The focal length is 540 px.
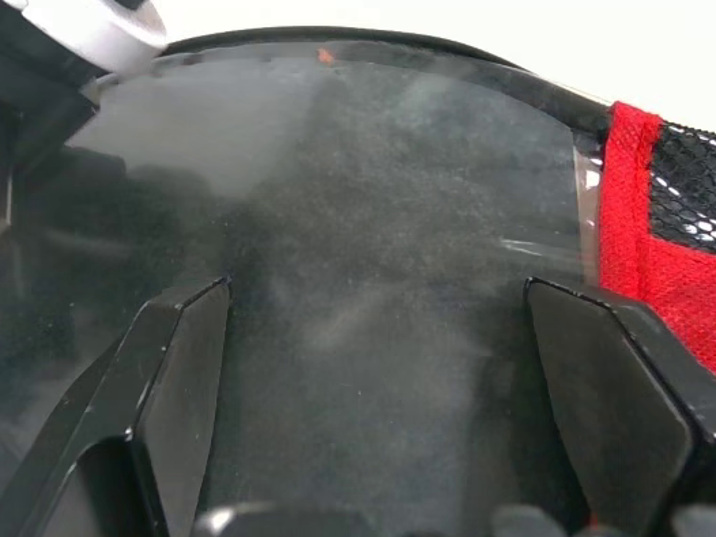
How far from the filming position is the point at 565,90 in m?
0.142

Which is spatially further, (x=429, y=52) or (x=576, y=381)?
(x=429, y=52)

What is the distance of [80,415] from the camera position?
6.1 centimetres

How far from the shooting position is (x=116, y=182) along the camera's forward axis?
133 millimetres

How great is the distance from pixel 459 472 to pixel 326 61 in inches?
4.65

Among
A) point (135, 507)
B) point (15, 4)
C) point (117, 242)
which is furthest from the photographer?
point (117, 242)

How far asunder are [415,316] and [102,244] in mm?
73

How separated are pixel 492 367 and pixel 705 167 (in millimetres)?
73

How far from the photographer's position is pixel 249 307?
0.364 feet

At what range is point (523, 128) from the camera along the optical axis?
5.37 inches

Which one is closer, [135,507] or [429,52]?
[135,507]

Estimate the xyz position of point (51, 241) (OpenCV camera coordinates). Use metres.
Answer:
(-0.071, -0.006, 0.120)

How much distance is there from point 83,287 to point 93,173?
1.49 inches

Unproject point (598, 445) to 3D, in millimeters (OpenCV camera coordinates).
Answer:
(34, 25, 78)

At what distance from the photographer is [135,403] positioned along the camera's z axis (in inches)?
2.42

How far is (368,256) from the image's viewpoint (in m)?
0.118

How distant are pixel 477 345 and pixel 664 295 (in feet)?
0.134

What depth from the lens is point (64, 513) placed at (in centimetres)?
5.4

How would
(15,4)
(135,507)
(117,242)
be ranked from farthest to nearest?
(117,242)
(15,4)
(135,507)

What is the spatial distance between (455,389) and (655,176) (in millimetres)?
73

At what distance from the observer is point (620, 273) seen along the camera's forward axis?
0.372 feet

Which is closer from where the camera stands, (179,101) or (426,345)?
(426,345)

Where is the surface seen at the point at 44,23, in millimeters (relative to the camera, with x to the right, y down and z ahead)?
(-55, -43, 89)
